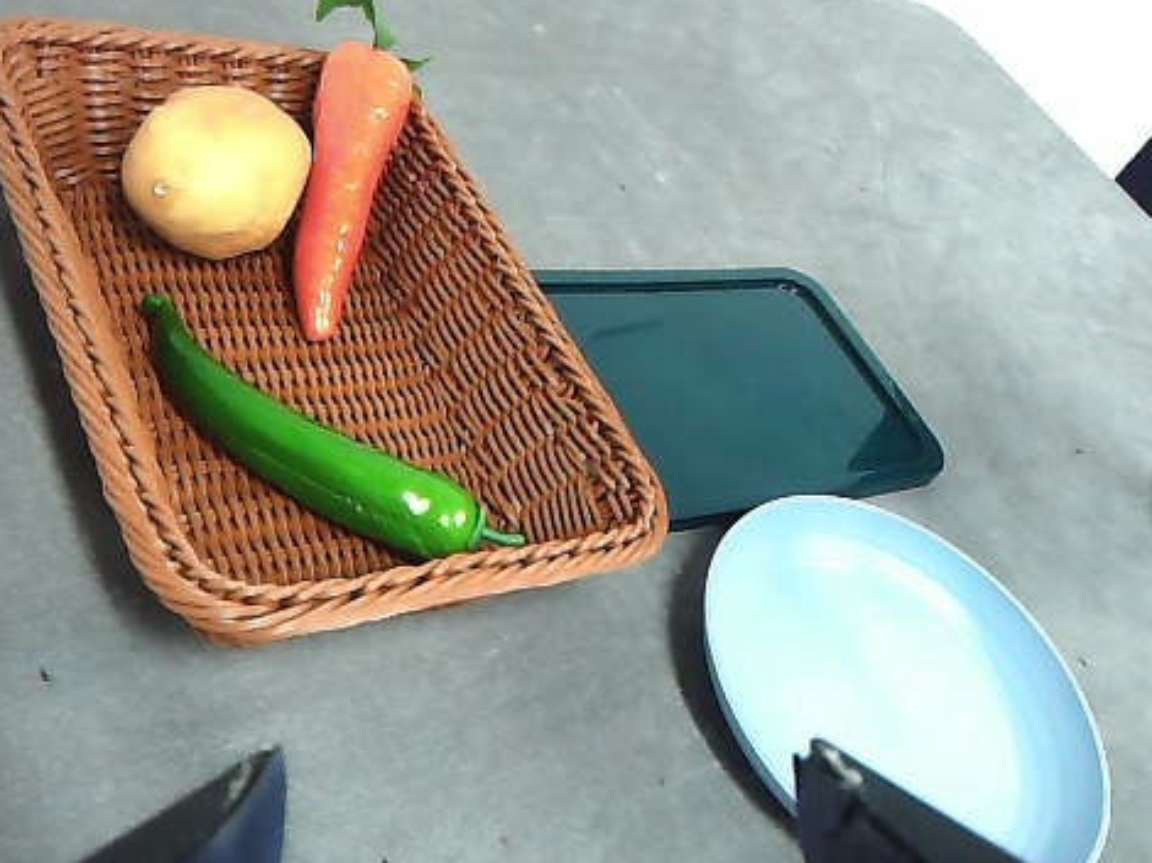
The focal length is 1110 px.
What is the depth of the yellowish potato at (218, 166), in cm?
46.6
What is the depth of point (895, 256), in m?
0.755
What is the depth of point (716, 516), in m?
0.518
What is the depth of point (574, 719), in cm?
42.3
